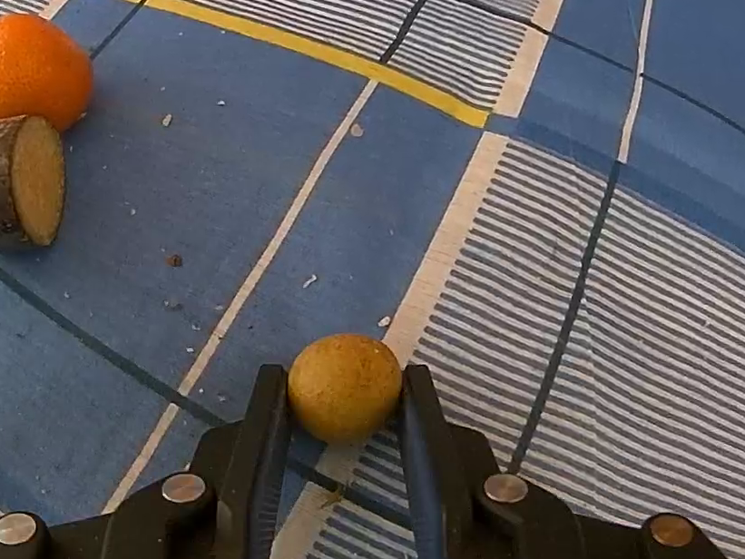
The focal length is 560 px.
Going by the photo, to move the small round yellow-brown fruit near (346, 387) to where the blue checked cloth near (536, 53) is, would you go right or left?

right

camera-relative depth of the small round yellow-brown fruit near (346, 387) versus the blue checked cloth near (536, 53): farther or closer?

closer

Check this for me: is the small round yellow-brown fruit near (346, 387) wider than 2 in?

no

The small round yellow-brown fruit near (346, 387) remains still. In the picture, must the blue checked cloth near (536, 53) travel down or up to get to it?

down

